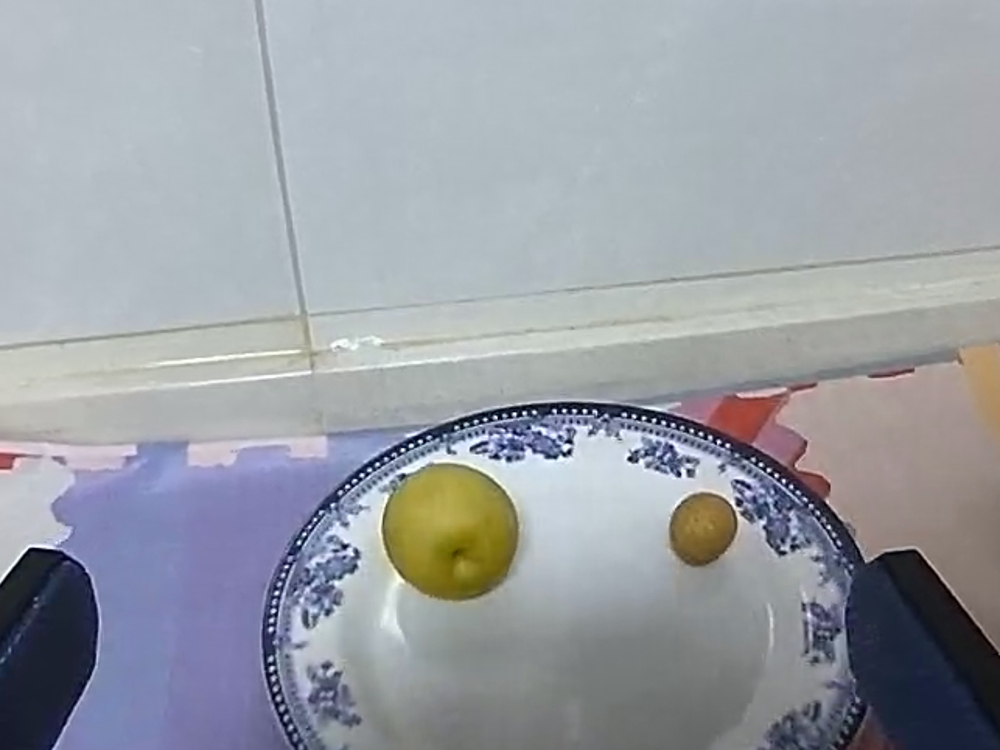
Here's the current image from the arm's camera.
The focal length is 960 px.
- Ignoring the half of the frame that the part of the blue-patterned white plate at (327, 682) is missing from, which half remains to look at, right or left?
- left
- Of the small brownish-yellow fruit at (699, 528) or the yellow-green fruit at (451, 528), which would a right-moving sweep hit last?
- the small brownish-yellow fruit
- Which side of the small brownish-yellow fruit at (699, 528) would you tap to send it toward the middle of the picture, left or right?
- right
